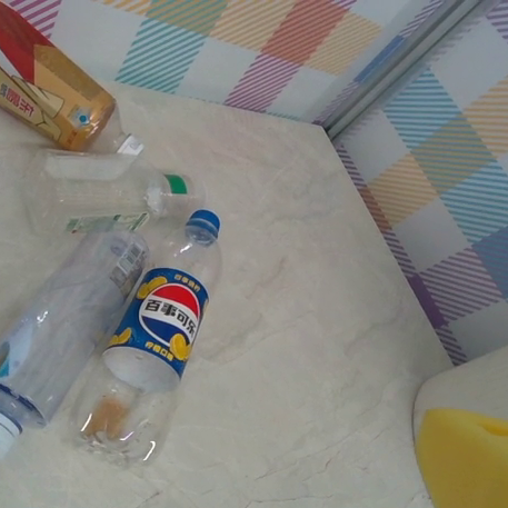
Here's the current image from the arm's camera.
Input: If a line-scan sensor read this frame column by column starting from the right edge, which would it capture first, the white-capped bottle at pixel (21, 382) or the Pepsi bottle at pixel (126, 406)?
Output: the Pepsi bottle
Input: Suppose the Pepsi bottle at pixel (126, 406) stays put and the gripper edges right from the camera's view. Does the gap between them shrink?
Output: no
